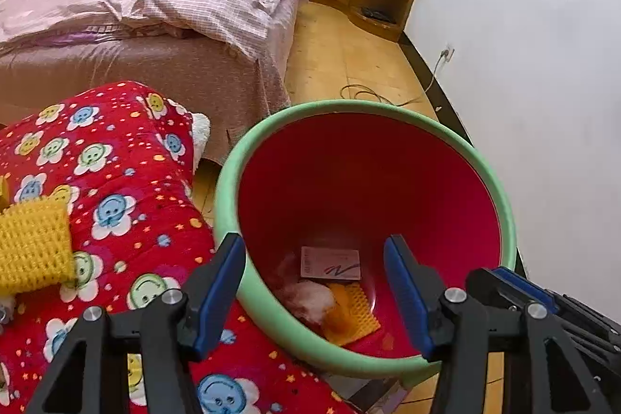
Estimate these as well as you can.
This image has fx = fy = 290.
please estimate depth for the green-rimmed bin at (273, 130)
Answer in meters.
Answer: About 0.235 m
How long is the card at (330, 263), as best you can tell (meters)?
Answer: About 0.087 m
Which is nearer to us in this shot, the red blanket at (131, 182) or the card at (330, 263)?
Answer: The red blanket
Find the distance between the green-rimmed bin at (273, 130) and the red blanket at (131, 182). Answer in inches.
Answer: About 4.8 in
